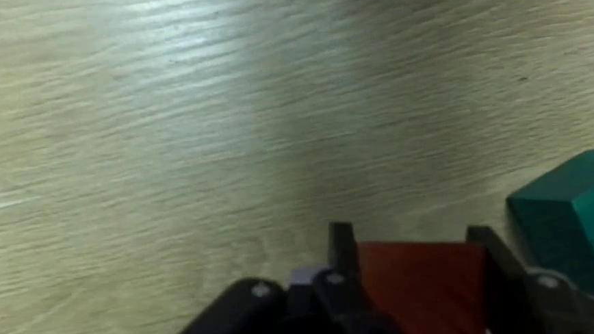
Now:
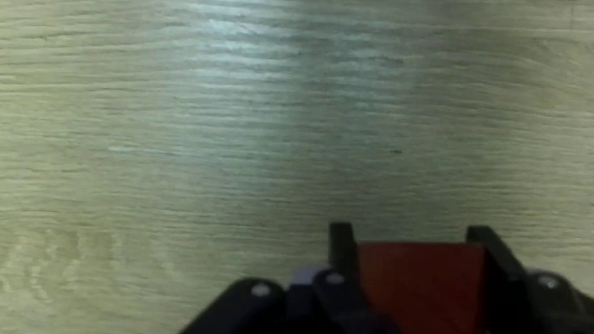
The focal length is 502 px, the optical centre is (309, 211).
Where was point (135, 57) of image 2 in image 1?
[264, 54]
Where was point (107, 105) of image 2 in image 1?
[252, 108]
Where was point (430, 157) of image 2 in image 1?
[551, 75]
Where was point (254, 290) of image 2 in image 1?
on the gripper
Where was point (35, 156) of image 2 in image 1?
[200, 176]
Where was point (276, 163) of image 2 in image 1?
[419, 119]
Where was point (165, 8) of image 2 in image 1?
out of view
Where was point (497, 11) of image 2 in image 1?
out of view
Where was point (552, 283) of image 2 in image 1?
on the gripper
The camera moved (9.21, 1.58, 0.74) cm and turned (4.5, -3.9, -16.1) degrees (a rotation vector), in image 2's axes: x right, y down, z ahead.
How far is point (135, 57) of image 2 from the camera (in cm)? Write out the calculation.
Match in image 1: (264, 54)
Lens distortion: small
Without the rotation = (264, 54) rotated by (-4.5, 3.9, 16.1) degrees = (337, 95)
Parallax in x = 337 - 135 = 202 px
Pixels from centre = 337 - 309 = 28 px
Depth = (focal length · move right - pixels from centre · move ahead) / parallax = (502 · 9.21 - 28 · 0.74) / 202 = (4623.42 - 20.72) / 202 = 4602.7 / 202 = 22.8 cm
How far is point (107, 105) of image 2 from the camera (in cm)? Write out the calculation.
Match in image 1: (252, 108)
Lens distortion: small
Without the rotation = (252, 108) rotated by (-4.5, 3.9, 16.1) degrees = (311, 142)
Parallax in x = 311 - 107 = 204 px
Pixels from centre = 311 - 309 = 2 px
Depth = (focal length · move right - pixels from centre · move ahead) / parallax = (502 · 9.21 - 2 · 0.74) / 204 = (4623.42 - 1.48) / 204 = 4621.94 / 204 = 22.7 cm
